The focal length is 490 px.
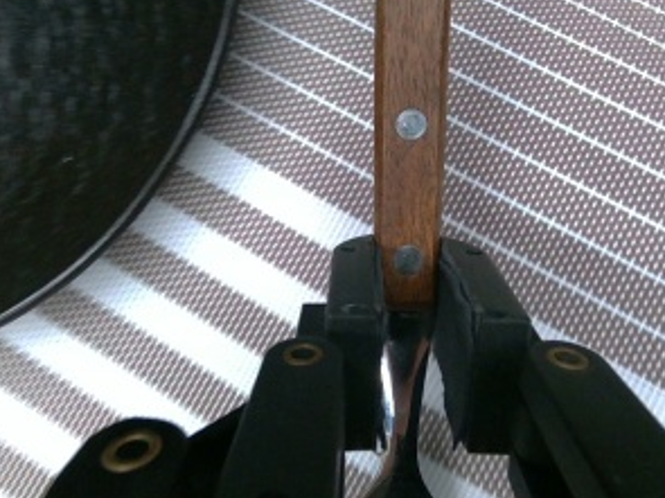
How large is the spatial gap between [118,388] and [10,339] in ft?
0.117

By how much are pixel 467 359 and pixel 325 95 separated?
9.3 centimetres

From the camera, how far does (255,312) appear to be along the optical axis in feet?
0.446

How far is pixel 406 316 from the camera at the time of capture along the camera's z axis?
93 mm

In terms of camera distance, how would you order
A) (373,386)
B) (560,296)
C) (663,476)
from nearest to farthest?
(663,476) → (373,386) → (560,296)

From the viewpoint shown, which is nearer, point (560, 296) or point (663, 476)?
point (663, 476)

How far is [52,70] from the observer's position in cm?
14.0

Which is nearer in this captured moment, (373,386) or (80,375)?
(373,386)

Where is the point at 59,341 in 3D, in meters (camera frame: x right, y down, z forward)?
(-0.077, 0.026, 0.142)

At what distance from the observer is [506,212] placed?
131 millimetres

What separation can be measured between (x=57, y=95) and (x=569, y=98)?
5.60 inches

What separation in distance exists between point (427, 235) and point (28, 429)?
12.6 cm

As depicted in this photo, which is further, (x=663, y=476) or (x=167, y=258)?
(x=167, y=258)

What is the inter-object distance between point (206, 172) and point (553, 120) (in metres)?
0.099

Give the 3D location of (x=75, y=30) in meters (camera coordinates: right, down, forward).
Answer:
(-0.072, -0.062, 0.140)

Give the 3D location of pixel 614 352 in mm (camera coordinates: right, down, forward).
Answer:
(74, 27, 124)

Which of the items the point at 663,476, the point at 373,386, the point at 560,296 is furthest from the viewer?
the point at 560,296

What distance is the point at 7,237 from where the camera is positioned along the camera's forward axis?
0.422 feet

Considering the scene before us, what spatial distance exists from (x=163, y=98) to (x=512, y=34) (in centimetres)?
9.8

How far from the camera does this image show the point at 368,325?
0.238 feet

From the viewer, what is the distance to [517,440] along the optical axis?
0.072m

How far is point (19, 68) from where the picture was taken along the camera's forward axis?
0.466ft

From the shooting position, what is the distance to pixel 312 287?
0.135 metres
